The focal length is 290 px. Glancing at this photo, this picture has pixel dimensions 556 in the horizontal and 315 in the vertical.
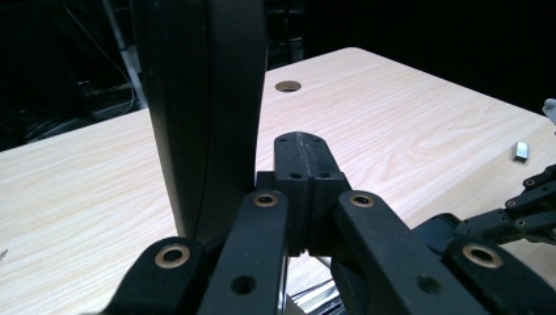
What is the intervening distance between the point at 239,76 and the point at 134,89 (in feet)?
5.795

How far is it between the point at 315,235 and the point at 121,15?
5.842ft

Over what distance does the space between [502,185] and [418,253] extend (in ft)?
1.164

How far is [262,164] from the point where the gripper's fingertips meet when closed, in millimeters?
263

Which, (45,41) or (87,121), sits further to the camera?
(87,121)

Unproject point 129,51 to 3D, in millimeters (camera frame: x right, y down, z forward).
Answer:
(-779, -554, 1480)

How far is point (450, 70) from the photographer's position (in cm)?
103.9

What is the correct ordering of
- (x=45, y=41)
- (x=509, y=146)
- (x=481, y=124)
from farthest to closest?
(x=45, y=41)
(x=481, y=124)
(x=509, y=146)

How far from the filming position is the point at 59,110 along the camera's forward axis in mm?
1381

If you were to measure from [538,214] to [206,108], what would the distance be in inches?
10.20

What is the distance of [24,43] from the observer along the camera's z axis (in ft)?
3.902

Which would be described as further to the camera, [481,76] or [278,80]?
[481,76]

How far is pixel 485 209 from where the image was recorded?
300 millimetres

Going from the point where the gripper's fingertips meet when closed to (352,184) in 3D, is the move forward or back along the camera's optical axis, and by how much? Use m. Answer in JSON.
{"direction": "forward", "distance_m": 0.226}

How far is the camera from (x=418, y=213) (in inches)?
11.86

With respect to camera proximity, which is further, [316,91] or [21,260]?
[316,91]

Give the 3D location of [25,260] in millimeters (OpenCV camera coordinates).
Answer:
(-249, 101, 279)

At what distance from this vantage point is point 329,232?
0.085 m

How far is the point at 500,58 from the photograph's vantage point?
895 millimetres

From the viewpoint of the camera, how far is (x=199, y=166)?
83 millimetres

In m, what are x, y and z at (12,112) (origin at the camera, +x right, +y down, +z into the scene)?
(-1.326, -0.227, 1.412)

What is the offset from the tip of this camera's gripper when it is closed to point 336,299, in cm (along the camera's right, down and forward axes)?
(3.1, 9.7, 8.6)

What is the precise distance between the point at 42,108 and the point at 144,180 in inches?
56.94

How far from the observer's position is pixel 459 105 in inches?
18.13

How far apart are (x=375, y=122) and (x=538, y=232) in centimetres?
25.6

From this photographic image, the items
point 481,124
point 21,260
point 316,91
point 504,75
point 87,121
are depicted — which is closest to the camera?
point 21,260

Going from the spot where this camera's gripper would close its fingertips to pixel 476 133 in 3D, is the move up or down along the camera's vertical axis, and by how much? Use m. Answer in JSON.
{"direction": "up", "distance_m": 0.037}
